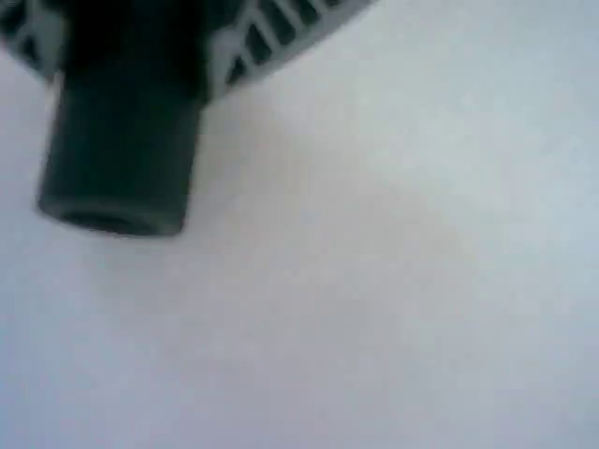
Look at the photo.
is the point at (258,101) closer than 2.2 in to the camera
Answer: Nope.
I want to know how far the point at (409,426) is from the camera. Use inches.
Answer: 6.2 in.
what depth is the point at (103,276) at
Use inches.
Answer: 5.7 in.
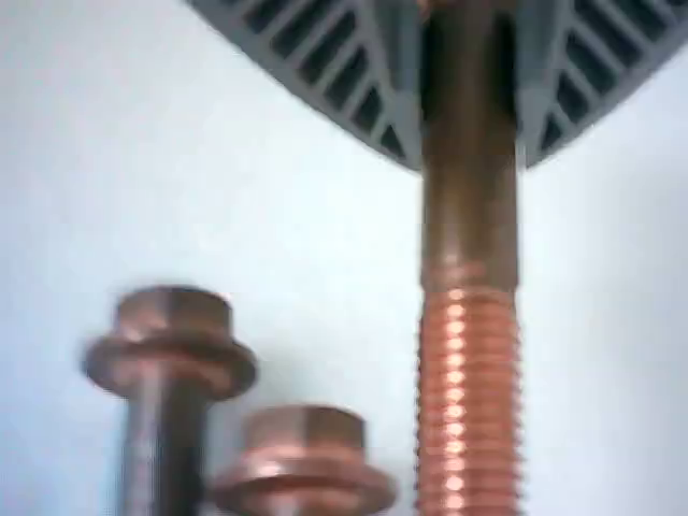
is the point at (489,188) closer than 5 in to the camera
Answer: Yep.
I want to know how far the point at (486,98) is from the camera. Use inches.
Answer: 3.3 in.
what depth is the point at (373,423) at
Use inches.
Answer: 8.7 in.
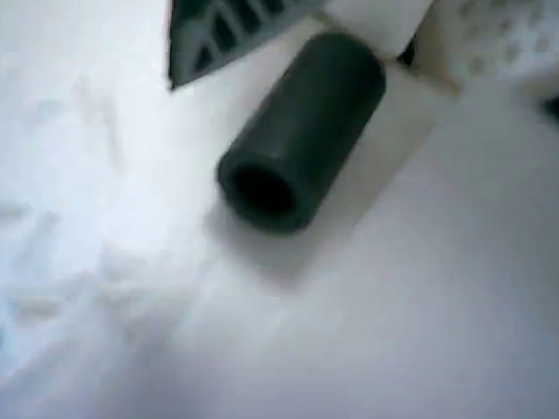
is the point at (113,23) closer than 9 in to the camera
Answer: Yep.
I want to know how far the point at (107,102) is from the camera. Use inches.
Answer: 5.8 in.
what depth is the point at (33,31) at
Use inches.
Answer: 5.5 in.
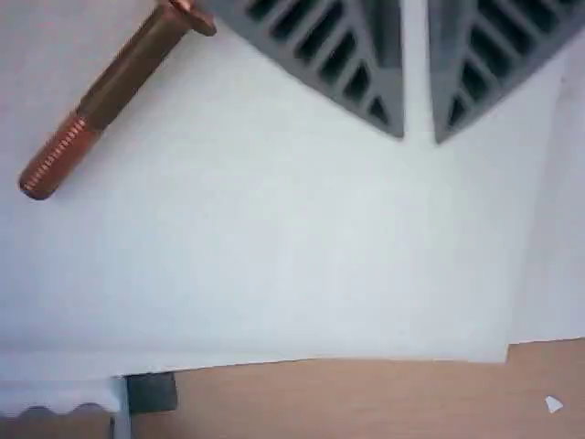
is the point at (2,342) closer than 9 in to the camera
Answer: Yep.
